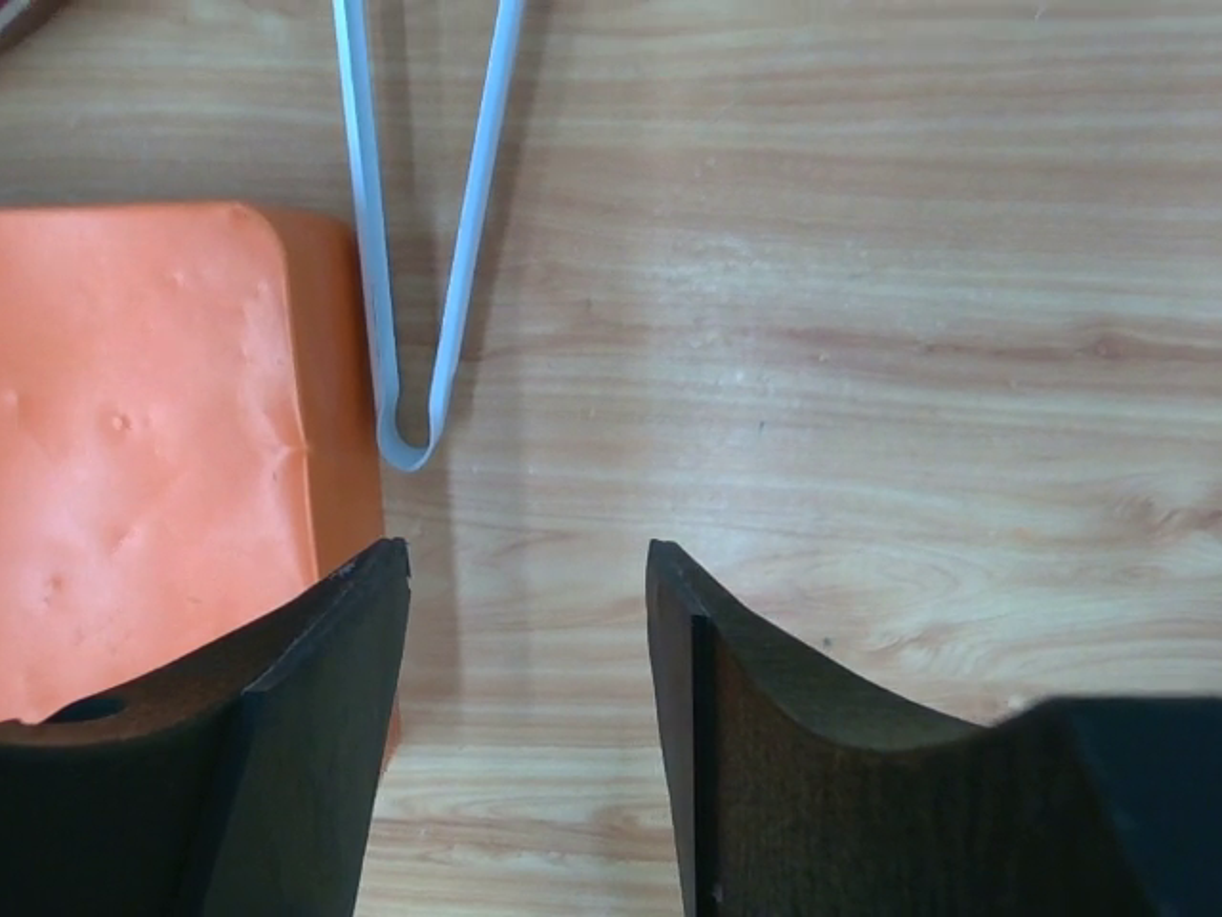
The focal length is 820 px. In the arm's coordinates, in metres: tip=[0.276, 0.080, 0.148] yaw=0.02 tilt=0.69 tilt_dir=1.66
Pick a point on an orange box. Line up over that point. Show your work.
Orange box: at (67, 459)
Going straight down, the gripper lands at: (561, 443)
Gap right in the image ≈ -0.126 m
Gap up in the image ≈ 0.007 m
Image right, in the arm's axes = (cos(yaw), sin(yaw)) = (cos(0.02), sin(0.02)) = (1.000, 0.020)
Image up, in the arm's axes = (-sin(yaw), cos(yaw)) = (-0.020, 1.000)
Move = gap right × image right + gap up × image up = -0.126 × (1.000, 0.020) + 0.007 × (-0.020, 1.000) = (-0.126, 0.004) m
New position = tip + move = (0.276, 0.080) + (-0.126, 0.004) = (0.150, 0.084) m
Length of the move = √((-0.126)² + 0.004²) = 0.126 m
Lined up to begin with (within 0.02 m)? 0.126 ≥ 0.02, so no
